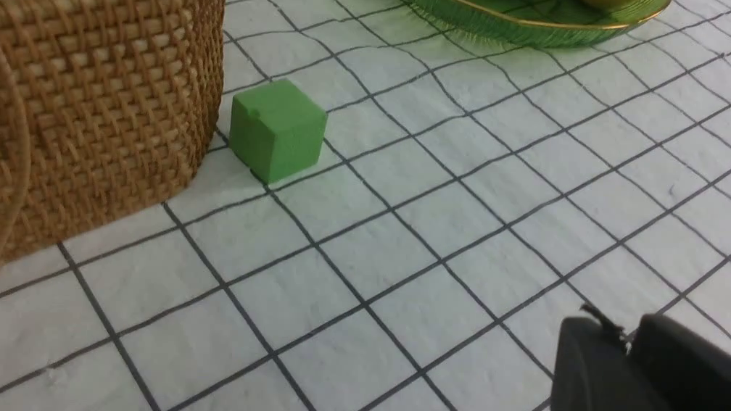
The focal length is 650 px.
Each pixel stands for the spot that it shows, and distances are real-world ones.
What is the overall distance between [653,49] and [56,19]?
475 mm

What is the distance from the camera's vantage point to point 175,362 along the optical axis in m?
0.265

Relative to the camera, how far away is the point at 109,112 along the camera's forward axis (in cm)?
25.9

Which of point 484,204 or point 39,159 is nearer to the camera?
point 39,159

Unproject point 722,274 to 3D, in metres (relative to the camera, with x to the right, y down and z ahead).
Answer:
(0.197, 0.038, 0.365)

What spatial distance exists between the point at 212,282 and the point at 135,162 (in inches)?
2.48

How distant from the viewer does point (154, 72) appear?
0.263m

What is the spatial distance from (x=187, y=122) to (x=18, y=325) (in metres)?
0.110

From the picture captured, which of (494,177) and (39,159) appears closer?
(39,159)

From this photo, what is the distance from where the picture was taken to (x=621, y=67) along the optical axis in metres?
0.512

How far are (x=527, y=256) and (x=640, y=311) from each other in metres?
0.061

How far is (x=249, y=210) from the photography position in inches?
13.00

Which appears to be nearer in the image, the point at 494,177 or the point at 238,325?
the point at 238,325

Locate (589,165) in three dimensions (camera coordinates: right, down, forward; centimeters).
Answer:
(14.2, -2.5, 41.4)

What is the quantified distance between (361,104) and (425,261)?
5.05 inches

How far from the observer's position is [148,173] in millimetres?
298

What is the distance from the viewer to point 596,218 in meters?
0.380

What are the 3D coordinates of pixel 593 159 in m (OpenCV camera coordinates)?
(0.146, -0.030, 0.420)

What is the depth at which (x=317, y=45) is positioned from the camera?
0.453 meters

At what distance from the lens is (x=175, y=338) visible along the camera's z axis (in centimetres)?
27.3

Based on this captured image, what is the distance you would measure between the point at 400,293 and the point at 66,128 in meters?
0.161

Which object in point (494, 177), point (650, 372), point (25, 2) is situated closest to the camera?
point (650, 372)

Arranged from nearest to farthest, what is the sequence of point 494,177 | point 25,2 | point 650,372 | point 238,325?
point 650,372 → point 25,2 → point 238,325 → point 494,177
